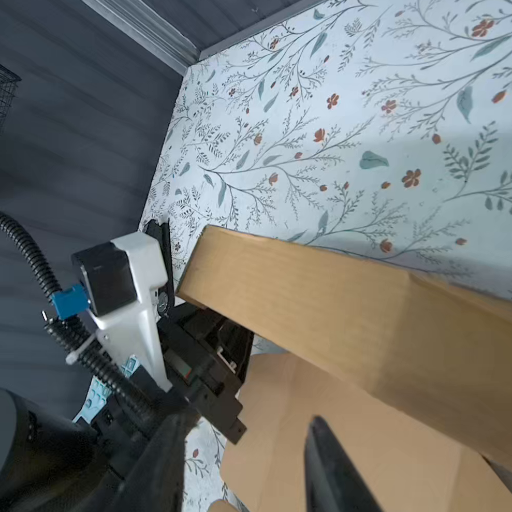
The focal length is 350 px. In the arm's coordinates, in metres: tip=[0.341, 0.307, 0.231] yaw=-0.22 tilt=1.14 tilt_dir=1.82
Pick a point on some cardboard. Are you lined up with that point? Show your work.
Cardboard: pixel (392, 329)
Going straight down, the gripper lands at: (470, 430)
Offset right in the image ≈ 0.021 m (measured parallel to the ground, though from here the point appears left of the landing spot)
Offset up in the image ≈ 0.033 m
Image right, in the arm's axes = (cos(yaw), sin(yaw)) = (cos(-0.22), sin(-0.22)) = (0.976, -0.218)
Image up, in the arm's axes = (-sin(yaw), cos(yaw)) = (0.218, 0.976)
Move = offset right × image right + offset up × image up = 0.021 × (0.976, -0.218) + 0.033 × (0.218, 0.976) = (0.028, 0.028) m
New position = tip + move = (0.341, 0.307) + (0.028, 0.028) = (0.369, 0.335) m
Distance to move = √(0.028² + 0.028²) = 0.040 m
Lined up (within 0.02 m)? 0.040 ≥ 0.02, so no
